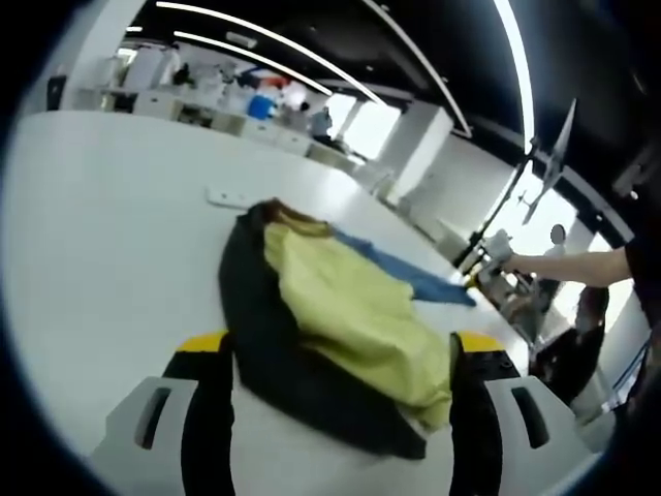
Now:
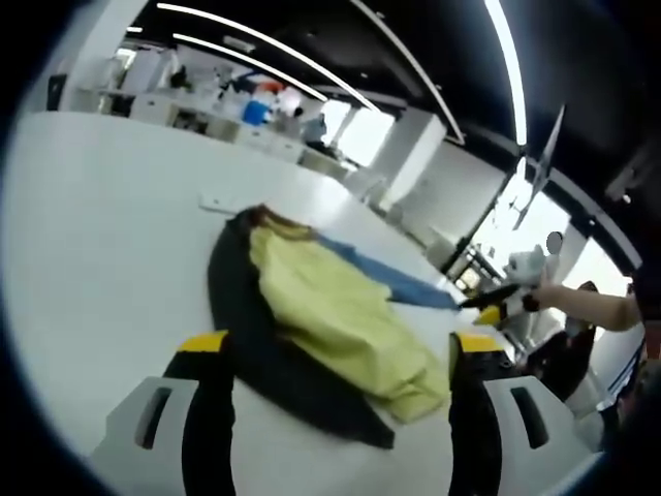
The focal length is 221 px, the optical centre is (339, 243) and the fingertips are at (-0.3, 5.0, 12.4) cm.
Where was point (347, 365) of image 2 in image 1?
[376, 372]
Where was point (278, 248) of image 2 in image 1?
[295, 246]
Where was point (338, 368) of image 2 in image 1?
[367, 376]
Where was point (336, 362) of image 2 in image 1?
[364, 369]
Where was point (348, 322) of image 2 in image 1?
[375, 326]
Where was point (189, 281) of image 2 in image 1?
[198, 281]
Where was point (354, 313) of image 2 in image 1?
[380, 315]
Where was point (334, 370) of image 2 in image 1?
[362, 379]
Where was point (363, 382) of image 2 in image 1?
[394, 391]
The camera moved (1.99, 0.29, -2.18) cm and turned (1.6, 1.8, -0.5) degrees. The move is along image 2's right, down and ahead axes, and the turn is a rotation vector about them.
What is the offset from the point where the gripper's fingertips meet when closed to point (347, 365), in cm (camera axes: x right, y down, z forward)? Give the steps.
Match in image 1: (376, 372)
Lens distortion: too large to triangulate
Depth ~ 18.2 cm
Right of the camera ~ 0.8 cm
Down from the camera ~ 11.3 cm
From the fingertips = (right, down, depth) - fingertips = (0.8, 11.3, 18.2) - (-0.3, 5.0, 12.4) = (1.1, 6.3, 5.8) cm
Between the fingers? no
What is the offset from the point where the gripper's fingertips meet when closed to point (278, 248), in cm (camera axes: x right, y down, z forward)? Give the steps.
Match in image 1: (295, 246)
Lens distortion: too large to triangulate
Depth ~ 29.9 cm
Right of the camera ~ -8.5 cm
Down from the camera ~ 0.7 cm
From the fingertips = (right, down, depth) - fingertips = (-8.5, 0.7, 29.9) - (-0.3, 5.0, 12.4) = (-8.2, -4.3, 17.5) cm
Between the fingers? no
